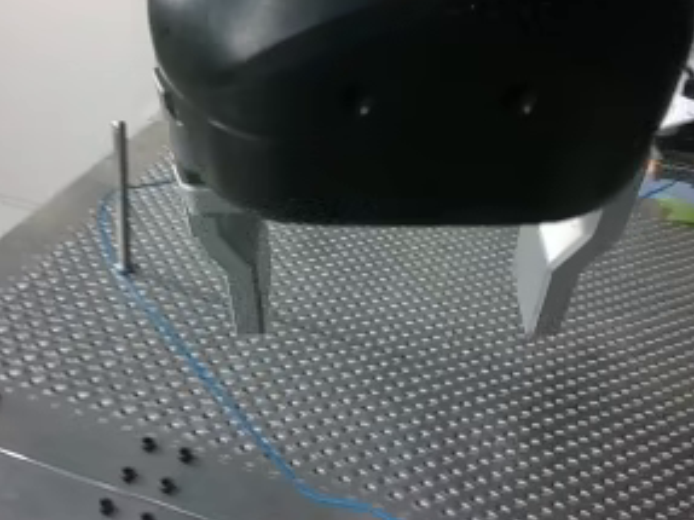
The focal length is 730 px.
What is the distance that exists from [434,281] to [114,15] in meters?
1.150

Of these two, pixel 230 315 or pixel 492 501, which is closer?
pixel 492 501

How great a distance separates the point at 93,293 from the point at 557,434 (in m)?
0.439

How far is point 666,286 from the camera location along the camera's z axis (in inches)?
33.89

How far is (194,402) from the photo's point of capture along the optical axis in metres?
0.595

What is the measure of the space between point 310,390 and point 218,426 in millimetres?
88

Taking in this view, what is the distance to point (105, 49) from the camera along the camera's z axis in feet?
5.435

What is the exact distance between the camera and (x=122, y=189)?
675 mm

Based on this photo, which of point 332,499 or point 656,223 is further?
point 656,223

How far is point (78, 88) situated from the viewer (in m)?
1.728

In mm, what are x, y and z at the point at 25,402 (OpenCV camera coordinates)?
(-249, 111, 567)

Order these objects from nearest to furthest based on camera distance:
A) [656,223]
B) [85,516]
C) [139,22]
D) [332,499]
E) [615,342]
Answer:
[85,516] < [332,499] < [615,342] < [656,223] < [139,22]

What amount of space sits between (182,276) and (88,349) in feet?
0.438

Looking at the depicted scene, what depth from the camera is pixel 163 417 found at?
0.576 metres

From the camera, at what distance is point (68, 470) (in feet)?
1.713

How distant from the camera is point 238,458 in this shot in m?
0.554

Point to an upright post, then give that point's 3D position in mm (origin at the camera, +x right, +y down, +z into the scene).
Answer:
[124,194], at (-205, -60, 679)

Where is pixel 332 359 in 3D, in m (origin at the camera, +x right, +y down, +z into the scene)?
(-0.013, 0.090, 0.663)

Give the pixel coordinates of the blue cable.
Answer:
[194, 364]
